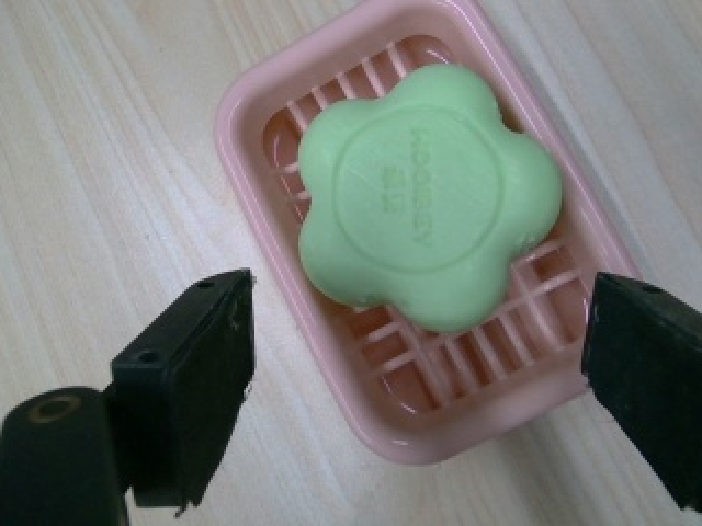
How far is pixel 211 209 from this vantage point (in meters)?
0.17

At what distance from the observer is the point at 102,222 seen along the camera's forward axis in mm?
185

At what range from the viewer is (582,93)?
0.15m

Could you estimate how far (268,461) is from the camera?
16.5 centimetres

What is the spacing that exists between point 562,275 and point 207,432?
0.10 metres

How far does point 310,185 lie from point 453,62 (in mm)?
59

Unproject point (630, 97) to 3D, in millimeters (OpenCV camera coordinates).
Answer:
(89, -53, 147)

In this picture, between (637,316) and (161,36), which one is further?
(161,36)

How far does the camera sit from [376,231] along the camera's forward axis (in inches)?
4.30

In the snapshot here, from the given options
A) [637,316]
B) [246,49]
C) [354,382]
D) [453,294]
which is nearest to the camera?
[637,316]

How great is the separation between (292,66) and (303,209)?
0.136 ft

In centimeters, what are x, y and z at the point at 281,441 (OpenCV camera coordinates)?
(-2.3, 6.1, 16.5)

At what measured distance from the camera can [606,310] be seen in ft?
0.28

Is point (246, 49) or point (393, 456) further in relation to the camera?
point (246, 49)

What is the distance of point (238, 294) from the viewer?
0.09m

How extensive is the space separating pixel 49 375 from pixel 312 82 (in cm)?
14.8

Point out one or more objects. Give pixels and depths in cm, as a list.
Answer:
- pink slatted soap dish (270,99): 14.0 cm
- green flower-shaped soap (424,215): 10.7 cm

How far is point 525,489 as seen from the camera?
0.15 m
